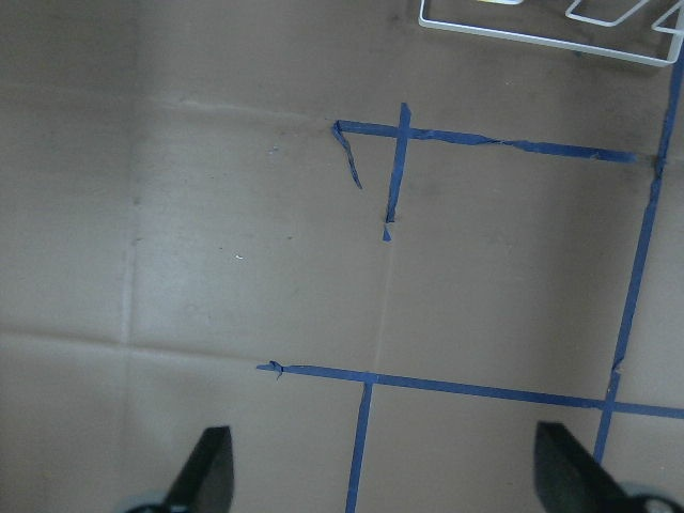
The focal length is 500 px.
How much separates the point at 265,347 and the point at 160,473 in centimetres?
18.0

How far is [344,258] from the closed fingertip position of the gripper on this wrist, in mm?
323

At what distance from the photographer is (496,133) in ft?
1.497

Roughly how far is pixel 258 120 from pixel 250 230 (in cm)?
10.3

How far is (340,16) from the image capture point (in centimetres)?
44.5

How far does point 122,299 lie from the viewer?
0.492 metres

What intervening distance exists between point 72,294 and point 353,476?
338 millimetres

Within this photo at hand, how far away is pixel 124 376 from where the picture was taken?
504 mm

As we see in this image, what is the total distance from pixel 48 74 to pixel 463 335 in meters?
0.463

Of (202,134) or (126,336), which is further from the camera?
(126,336)

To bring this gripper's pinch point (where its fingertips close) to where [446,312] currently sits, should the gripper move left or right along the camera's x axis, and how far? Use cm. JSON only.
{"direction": "right", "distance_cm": 8.7}

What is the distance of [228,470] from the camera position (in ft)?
0.460

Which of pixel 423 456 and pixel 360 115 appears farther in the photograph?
pixel 423 456

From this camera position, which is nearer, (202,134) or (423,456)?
(202,134)

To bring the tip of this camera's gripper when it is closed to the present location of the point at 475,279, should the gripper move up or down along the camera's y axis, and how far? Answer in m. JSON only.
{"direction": "up", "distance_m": 0.036}

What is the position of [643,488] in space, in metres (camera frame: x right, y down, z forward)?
(0.306, 0.237, 0.503)

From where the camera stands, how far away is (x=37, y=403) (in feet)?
1.681

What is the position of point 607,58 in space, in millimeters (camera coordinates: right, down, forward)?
(236, -177, 443)

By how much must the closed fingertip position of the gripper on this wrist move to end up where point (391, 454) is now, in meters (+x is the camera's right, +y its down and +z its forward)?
(0.037, 0.145, 0.348)

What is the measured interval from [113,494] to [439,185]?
1.530 feet

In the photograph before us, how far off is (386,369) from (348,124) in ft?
0.786

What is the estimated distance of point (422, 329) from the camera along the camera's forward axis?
48.7 cm

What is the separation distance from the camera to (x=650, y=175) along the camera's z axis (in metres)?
0.457

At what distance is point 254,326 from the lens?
49.2cm

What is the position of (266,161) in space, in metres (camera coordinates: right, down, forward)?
(-0.073, -0.089, 0.467)
